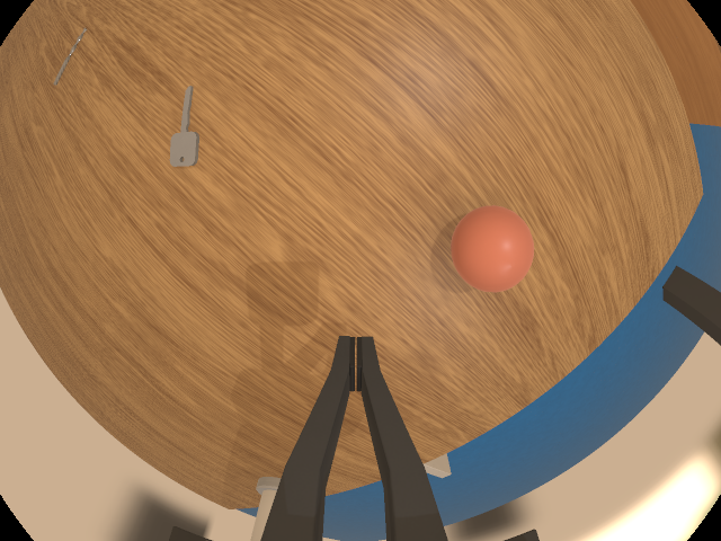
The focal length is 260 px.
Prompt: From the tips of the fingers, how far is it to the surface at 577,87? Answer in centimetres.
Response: 23.6 cm

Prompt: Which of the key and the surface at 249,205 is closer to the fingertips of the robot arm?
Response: the surface at 249,205

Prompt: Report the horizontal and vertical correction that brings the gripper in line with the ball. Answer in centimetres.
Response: 6.6 cm to the right / 4.6 cm up

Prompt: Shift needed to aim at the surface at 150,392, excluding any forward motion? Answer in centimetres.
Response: 27.6 cm to the left / 16.4 cm down

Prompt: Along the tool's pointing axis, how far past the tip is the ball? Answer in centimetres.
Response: 1.4 cm

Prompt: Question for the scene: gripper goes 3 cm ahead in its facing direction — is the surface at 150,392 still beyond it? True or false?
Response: true

